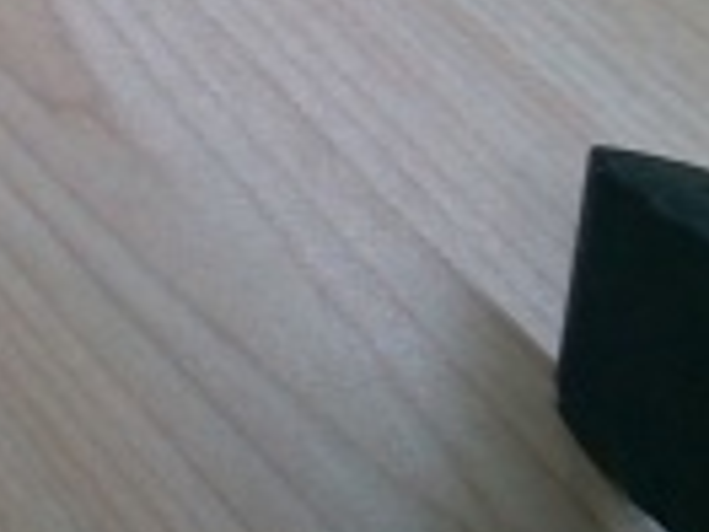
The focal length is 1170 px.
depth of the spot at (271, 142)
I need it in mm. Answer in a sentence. Seen from the camera, the spot at (271, 142) lies at a depth of 117 millimeters.
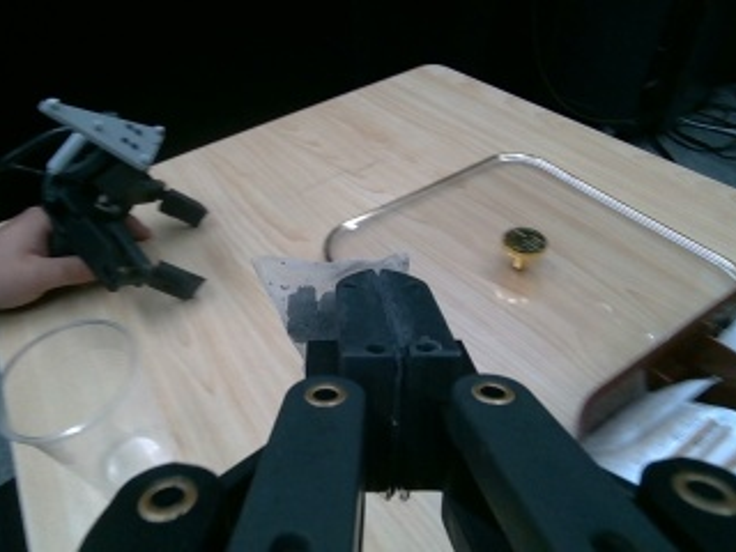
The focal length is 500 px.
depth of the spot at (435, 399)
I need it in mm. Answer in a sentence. Seen from the camera, the spot at (435, 399) lies at a depth of 82 millimeters.
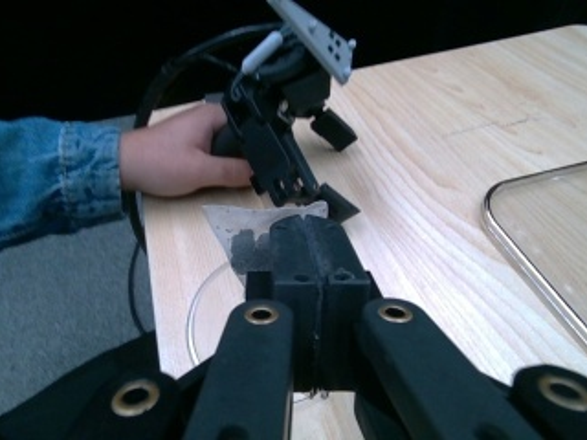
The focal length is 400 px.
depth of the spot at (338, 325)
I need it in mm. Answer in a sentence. Seen from the camera, the spot at (338, 325) lies at a depth of 82 millimeters.
